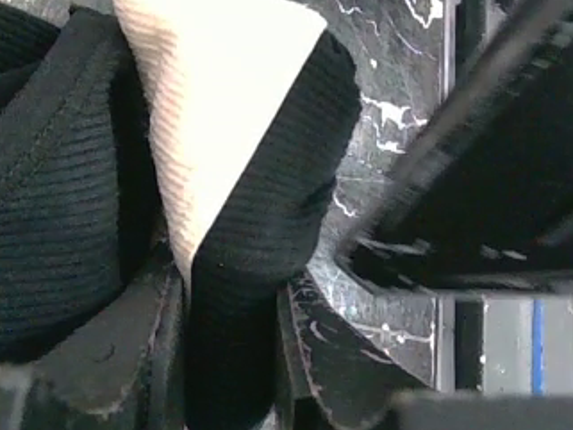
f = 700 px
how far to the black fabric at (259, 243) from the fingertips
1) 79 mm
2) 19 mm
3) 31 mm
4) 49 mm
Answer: 3) 31 mm
